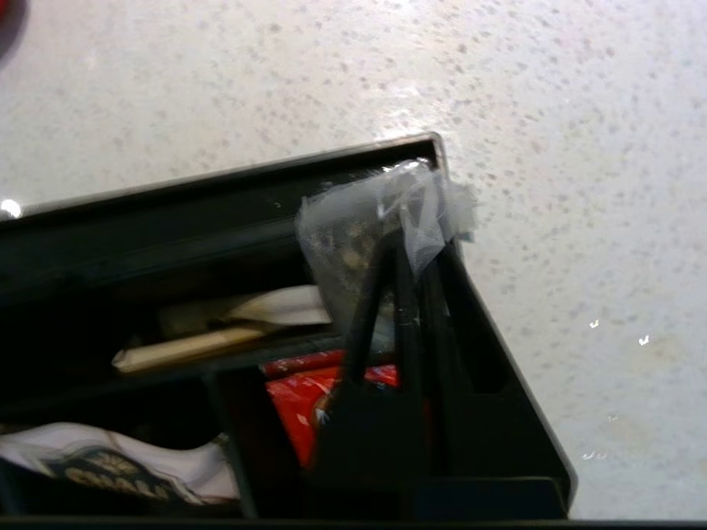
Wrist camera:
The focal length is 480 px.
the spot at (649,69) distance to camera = 0.211 meters
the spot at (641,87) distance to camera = 0.211 meters
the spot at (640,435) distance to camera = 0.208 meters
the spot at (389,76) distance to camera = 0.227 meters
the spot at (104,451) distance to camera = 0.148 meters
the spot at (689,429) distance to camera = 0.206 meters
